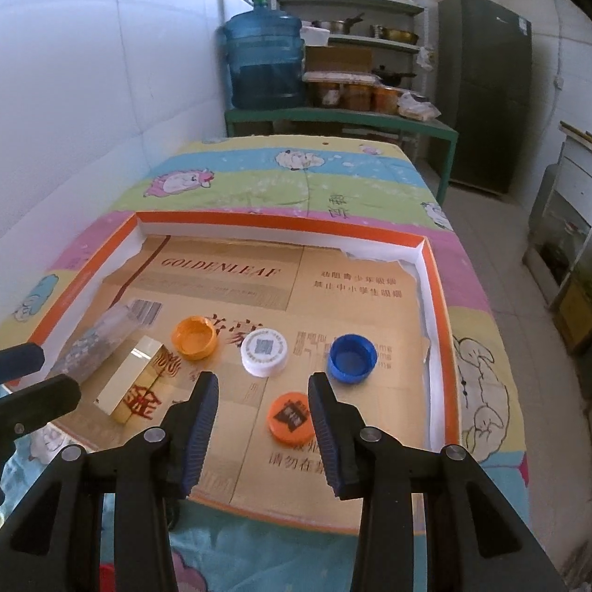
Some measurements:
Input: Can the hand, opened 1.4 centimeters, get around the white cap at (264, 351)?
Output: nope
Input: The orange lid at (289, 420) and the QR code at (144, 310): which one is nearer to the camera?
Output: orange lid
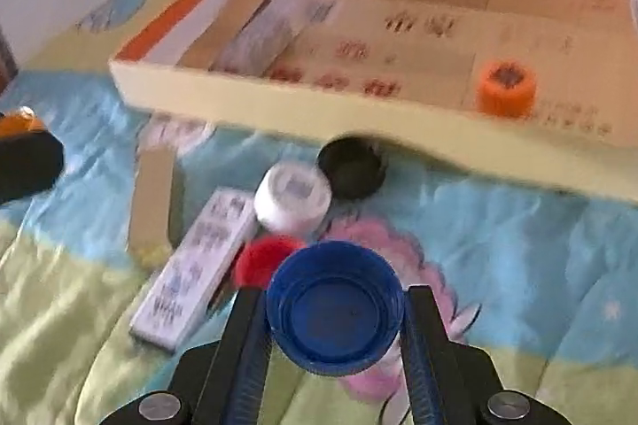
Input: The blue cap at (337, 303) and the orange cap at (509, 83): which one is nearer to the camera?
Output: blue cap
